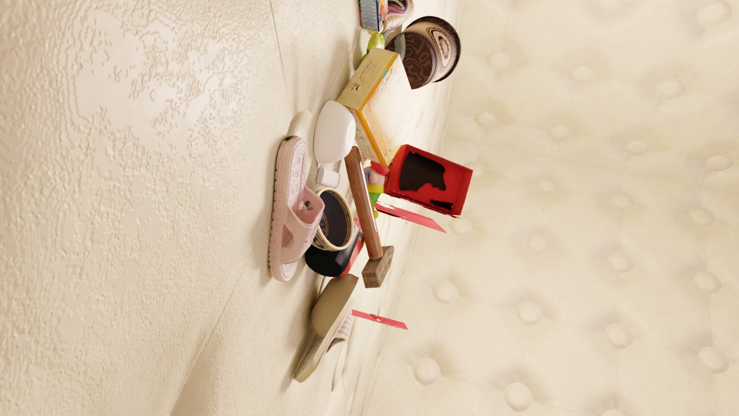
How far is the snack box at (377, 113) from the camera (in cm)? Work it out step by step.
Edge pixels: (373, 48), (388, 165)
Actual size parallel to the image plane ≈ 23.7 cm
Apparent size = √((388 - 373)² + (165 - 48)²) = 118 px
Focal length ≈ 530 px
Depth = focal length · actual size / apparent size = 530 · 23.7 / 118 = 106.4 cm
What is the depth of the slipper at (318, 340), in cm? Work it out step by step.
Edge pixels: (350, 297), (297, 381)
Actual size parallel to the image plane ≈ 22.8 cm
Apparent size = √((350 - 297)² + (381 - 297)²) = 99 px
Depth = focal length · actual size / apparent size = 530 · 22.8 / 99 = 122.1 cm
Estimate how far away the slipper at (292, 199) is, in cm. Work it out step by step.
Edge pixels: (299, 136), (288, 281)
Actual size parallel to the image plane ≈ 22.8 cm
Apparent size = √((299 - 288)² + (281 - 136)²) = 145 px
Depth = focal length · actual size / apparent size = 530 · 22.8 / 145 = 83.3 cm
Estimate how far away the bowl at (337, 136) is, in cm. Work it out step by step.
Edge pixels: (334, 100), (327, 164)
Actual size parallel to the image plane ≈ 11.5 cm
Apparent size = √((334 - 327)² + (164 - 100)²) = 64 px
Depth = focal length · actual size / apparent size = 530 · 11.5 / 64 = 95.2 cm
